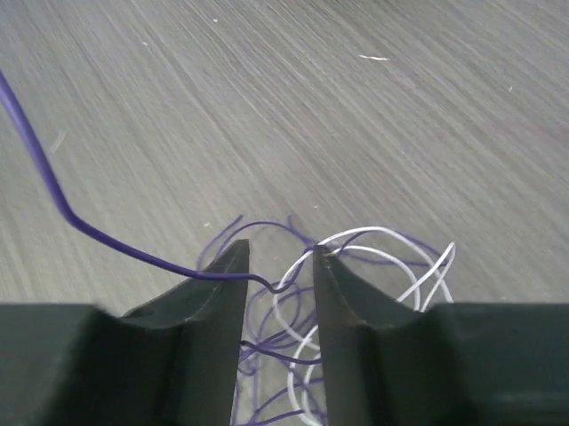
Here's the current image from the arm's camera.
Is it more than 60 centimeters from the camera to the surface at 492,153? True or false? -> false
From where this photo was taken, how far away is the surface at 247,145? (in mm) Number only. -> 289
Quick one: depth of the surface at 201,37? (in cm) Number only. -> 33.3
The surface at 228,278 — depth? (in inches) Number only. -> 4.0
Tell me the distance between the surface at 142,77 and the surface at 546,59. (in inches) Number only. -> 13.8
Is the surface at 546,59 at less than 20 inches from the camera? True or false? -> true
